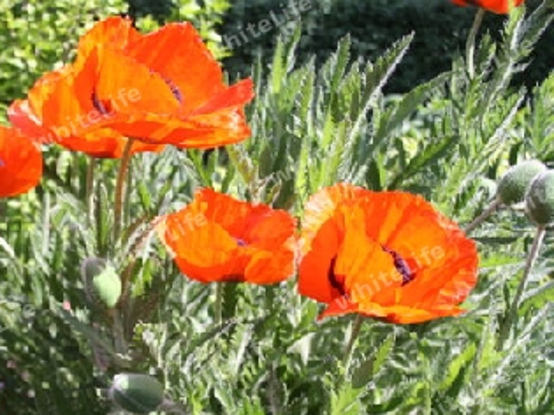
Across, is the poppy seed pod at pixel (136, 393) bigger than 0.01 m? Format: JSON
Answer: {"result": true}
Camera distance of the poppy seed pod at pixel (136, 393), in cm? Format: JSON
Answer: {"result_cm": 90.8}
